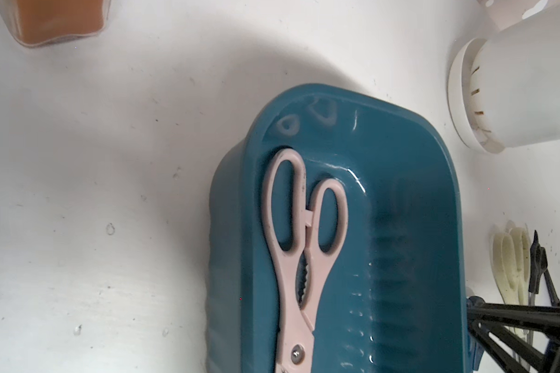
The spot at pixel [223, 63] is 0.0cm above the table.
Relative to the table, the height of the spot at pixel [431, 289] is 5.0cm.
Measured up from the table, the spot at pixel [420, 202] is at 4.6cm.
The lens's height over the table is 17.3cm.
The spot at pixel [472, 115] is 1.9cm above the table.
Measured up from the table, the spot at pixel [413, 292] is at 3.9cm.
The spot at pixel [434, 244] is 5.3cm above the table.
